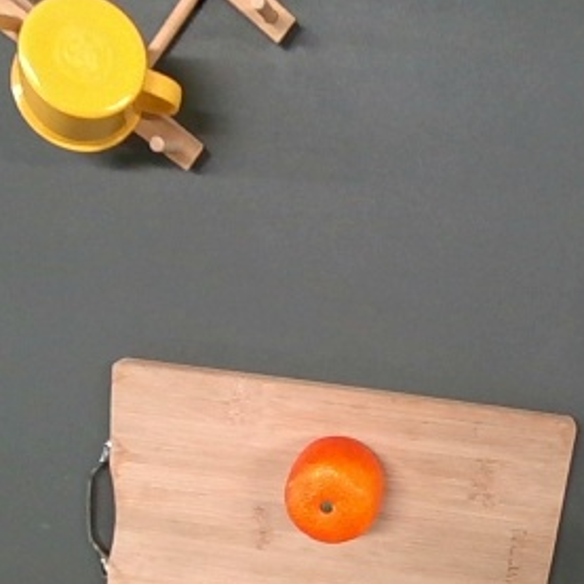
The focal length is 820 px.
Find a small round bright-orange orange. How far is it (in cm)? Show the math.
Location: (332, 488)
Endpoints: (336, 437), (336, 542)
Size in the image = 542 - 437 = 105 px
Physical size ~ 7.1 cm
Depth = focal length * physical size / size in the image = 820 * 7.1 / 105 = 55.4 cm
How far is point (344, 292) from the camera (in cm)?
57.1
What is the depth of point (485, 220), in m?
0.551
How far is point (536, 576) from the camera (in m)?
0.600
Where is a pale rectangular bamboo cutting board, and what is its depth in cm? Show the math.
Location: (224, 574)
Endpoints: (115, 507), (551, 566)
Size in the image = sqrt((551 - 115)**2 + (566 - 507)**2) = 440 px
Physical size ~ 32.7 cm
Depth = focal length * physical size / size in the image = 820 * 32.7 / 440 = 60.9 cm
